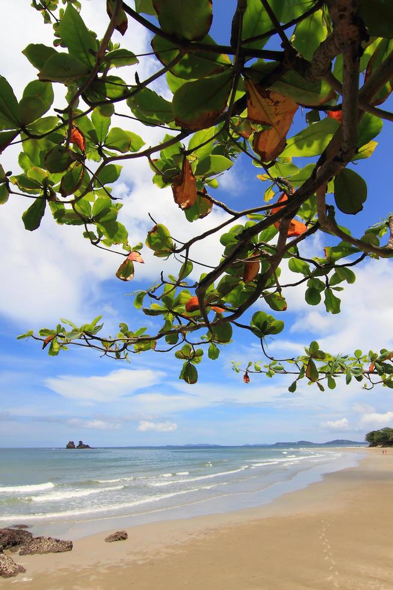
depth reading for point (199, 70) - 1.30 m
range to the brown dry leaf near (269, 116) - 1.33 m
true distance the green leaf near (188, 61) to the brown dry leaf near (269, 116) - 0.26 m
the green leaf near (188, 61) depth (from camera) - 1.29 m
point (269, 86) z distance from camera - 1.28 m
